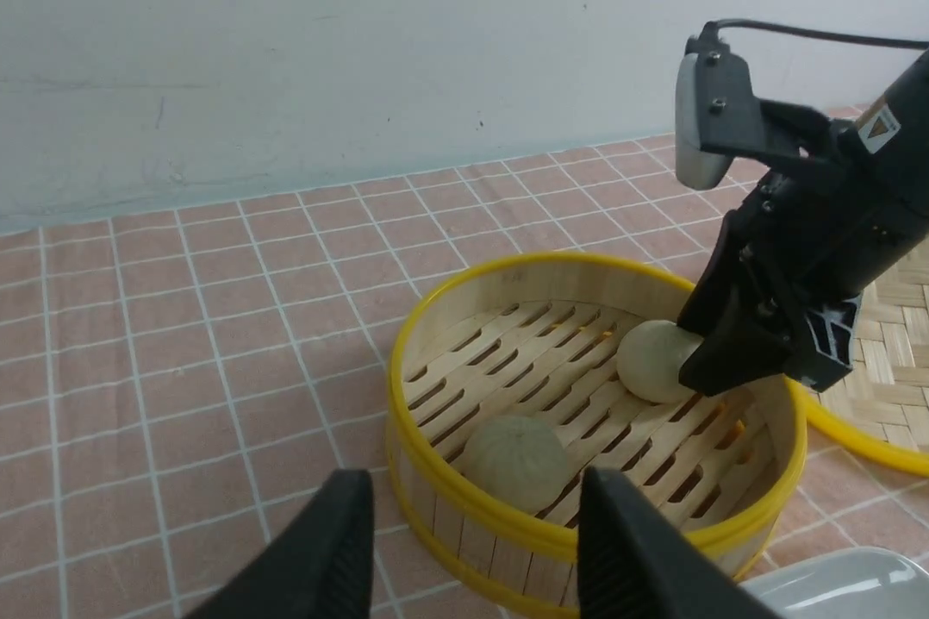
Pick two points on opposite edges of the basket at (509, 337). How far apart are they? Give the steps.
Actual span: about 20.9 cm
Opposite edges: (387, 435), (805, 435)
Span in the image = 805 - 387 = 418 px
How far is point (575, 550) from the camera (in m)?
0.343
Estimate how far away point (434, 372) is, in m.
0.468
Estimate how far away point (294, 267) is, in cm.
58.0
